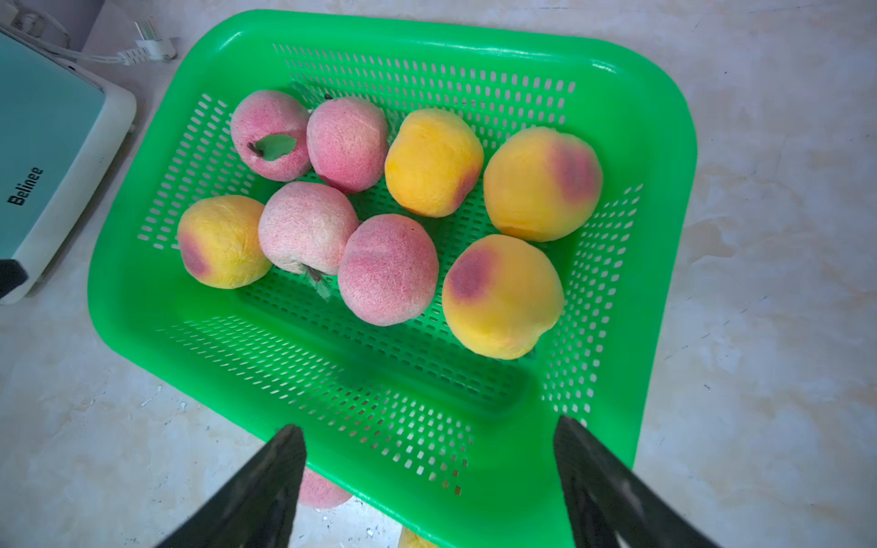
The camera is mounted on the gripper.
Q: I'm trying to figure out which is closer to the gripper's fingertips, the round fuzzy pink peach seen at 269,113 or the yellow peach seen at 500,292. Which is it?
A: The yellow peach.
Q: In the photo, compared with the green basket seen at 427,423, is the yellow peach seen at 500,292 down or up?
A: Up.
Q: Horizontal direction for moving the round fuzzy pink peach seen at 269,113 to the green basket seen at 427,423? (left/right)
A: Right.
